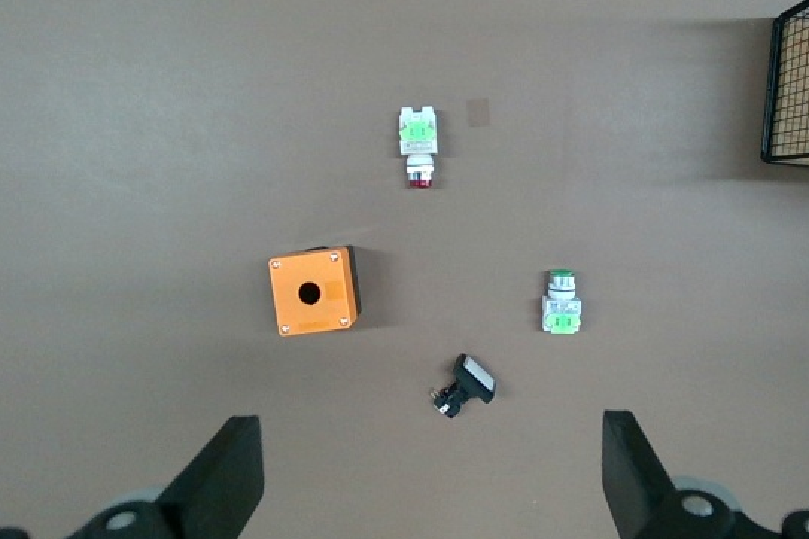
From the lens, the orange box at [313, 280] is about 56.1 centimetres away.
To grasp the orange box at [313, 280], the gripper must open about 8.0 centimetres.
